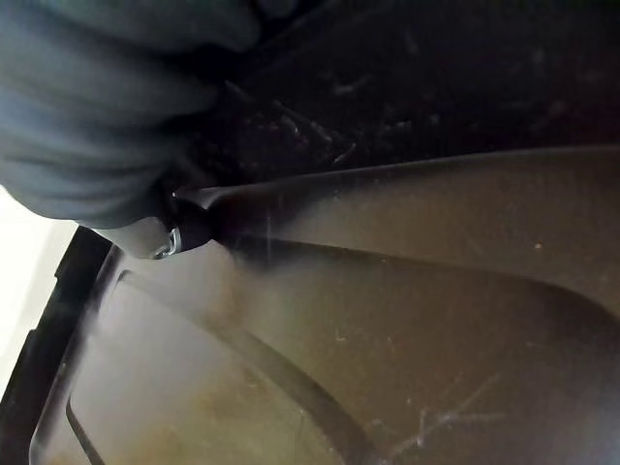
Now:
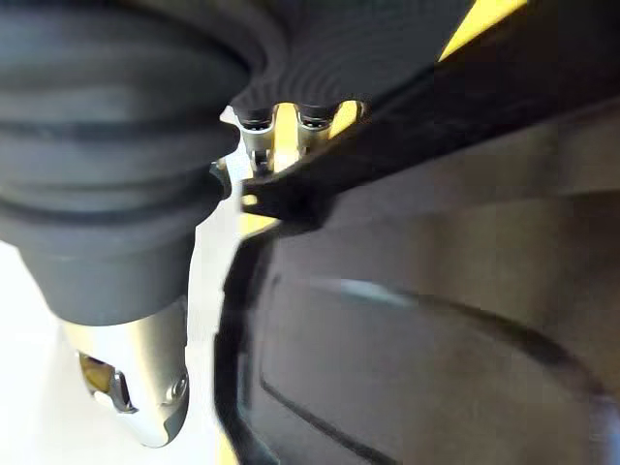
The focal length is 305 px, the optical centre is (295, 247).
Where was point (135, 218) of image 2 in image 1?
moved
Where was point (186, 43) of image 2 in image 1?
on the gripper
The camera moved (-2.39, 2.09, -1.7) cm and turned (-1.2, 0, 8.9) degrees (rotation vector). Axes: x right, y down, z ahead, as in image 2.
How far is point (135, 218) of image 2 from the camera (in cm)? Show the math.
Match in image 1: it moved, so can't triangulate
Depth by eye ≈ 8.3 cm
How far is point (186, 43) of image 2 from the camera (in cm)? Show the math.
Match in image 1: it moves with the camera, so can't triangulate
Depth by eye ≈ 5.8 cm
